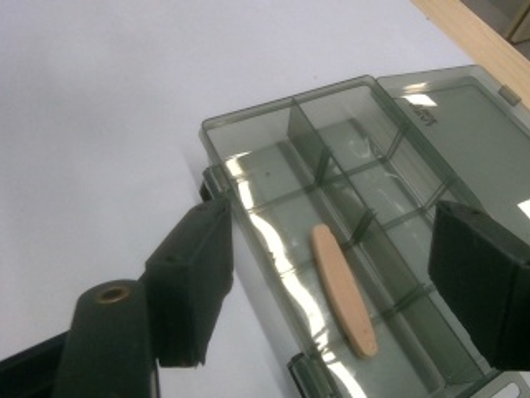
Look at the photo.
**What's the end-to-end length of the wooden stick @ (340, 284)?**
About 0.080 m.

